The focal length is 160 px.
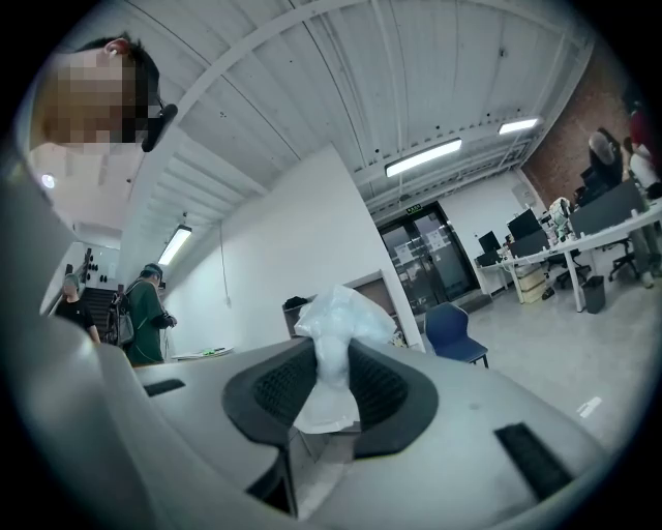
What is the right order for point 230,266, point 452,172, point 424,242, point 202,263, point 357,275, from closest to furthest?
1. point 357,275
2. point 230,266
3. point 202,263
4. point 452,172
5. point 424,242

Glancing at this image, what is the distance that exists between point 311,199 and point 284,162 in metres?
0.71

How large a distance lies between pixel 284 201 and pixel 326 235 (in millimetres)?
701

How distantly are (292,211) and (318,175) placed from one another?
0.48 m

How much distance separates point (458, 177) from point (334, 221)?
363.8cm

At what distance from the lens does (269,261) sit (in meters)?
1.58

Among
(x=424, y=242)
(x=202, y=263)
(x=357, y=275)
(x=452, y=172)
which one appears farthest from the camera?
(x=424, y=242)

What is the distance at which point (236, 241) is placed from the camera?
6.127ft

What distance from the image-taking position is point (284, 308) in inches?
50.53

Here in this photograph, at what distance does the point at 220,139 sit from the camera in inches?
43.41

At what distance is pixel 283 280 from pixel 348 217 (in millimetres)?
846

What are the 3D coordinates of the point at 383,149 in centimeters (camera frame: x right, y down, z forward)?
(72.2, -158.8, 188.3)

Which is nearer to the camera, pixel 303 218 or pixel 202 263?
pixel 303 218

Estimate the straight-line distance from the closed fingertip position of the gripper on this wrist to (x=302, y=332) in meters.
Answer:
0.01

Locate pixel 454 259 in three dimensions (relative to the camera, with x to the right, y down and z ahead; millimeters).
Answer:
(2925, -35, 3169)

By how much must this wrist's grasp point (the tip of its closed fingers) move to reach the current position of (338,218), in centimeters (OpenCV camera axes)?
(6.2, -42.8, 125.5)

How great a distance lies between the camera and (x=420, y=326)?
2886 mm

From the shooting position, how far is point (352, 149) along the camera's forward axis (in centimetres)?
177.7

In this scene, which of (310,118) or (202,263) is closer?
(310,118)

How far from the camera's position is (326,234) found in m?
1.38

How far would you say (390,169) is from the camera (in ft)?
5.59

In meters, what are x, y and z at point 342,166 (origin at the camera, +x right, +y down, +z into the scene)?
(0.105, -0.971, 1.448)

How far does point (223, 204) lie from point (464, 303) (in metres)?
4.97

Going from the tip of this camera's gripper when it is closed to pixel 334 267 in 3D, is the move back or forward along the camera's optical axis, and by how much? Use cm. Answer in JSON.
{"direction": "forward", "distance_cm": 119.6}

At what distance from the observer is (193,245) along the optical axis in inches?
93.45

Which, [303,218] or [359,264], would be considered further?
[303,218]

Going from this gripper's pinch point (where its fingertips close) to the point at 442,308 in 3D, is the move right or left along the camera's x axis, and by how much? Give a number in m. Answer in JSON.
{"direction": "right", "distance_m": 1.116}
